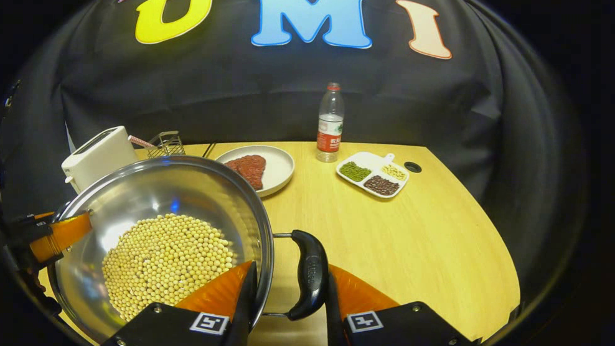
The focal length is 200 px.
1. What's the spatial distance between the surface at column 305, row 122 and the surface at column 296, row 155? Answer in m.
0.131
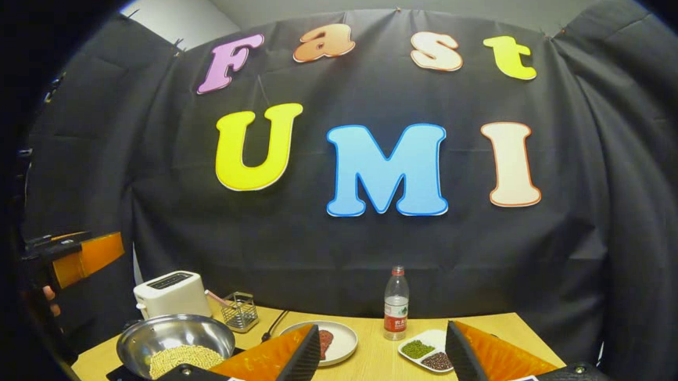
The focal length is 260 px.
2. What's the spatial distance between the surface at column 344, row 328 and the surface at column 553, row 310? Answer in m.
0.657
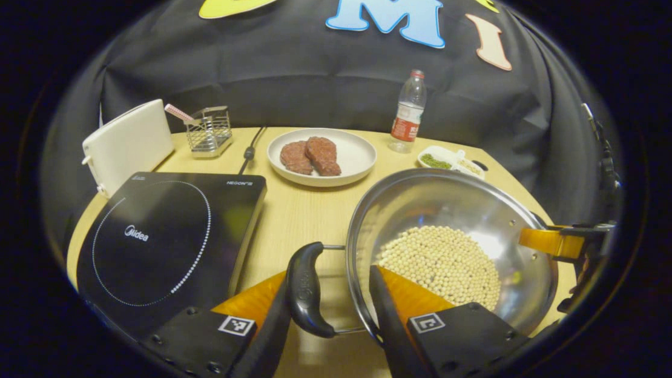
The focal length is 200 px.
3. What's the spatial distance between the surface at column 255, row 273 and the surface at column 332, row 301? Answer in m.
0.090
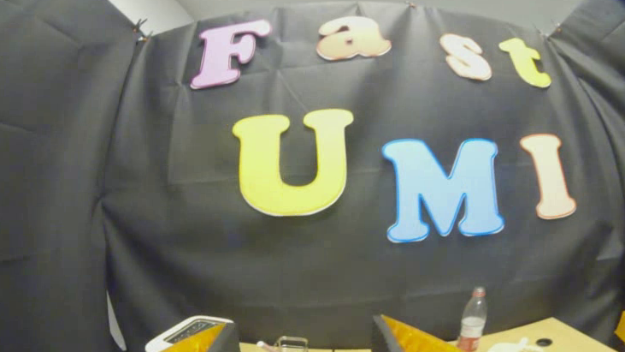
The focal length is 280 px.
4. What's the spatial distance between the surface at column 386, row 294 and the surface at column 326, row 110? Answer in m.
0.613
